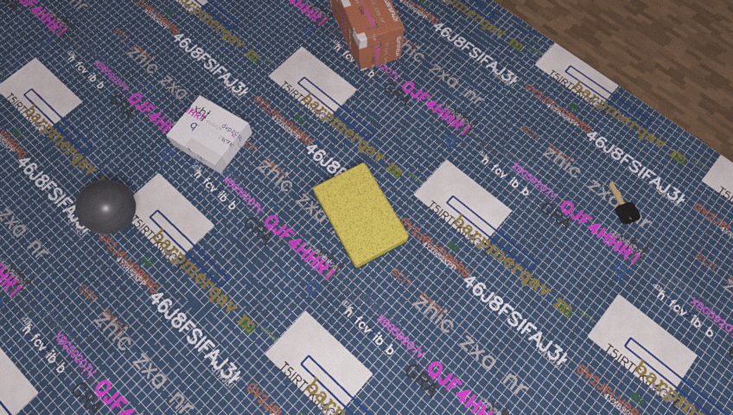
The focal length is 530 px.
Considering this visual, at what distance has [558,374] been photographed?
60.9 cm

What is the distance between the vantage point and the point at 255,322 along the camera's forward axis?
62.7 centimetres

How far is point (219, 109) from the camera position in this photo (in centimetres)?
69.2

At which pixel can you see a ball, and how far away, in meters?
[105, 207], 0.611 meters

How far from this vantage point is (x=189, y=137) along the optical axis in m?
0.678

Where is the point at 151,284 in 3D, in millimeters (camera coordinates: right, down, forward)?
(-262, 95, 642)

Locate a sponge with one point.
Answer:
(360, 215)

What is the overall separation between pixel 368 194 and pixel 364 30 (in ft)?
0.720

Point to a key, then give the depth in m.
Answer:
(624, 207), 0.676 m

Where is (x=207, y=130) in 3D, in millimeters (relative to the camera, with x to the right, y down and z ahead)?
(-206, -100, 682)

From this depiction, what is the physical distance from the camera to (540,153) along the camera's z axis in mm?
706

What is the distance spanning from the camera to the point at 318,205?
26.73 inches

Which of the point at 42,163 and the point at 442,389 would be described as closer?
the point at 442,389

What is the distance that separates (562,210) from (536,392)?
229 millimetres

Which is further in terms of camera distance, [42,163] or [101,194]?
[42,163]

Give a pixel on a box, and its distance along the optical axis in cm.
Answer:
[209, 134], 68.0 cm

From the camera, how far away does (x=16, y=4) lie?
0.786 meters

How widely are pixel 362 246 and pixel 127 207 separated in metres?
0.285

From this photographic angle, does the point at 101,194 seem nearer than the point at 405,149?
Yes

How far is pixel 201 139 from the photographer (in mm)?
677

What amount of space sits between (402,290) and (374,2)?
384 mm
